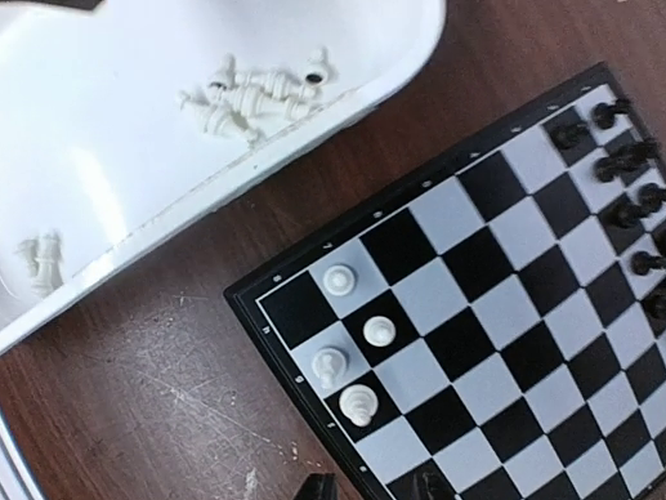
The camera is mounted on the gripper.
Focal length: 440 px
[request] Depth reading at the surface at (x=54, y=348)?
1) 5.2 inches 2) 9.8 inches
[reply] 2
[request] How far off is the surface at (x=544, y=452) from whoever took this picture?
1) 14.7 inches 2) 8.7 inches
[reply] 2
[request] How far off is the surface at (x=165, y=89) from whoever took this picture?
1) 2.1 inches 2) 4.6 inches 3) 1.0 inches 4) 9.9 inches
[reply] 4
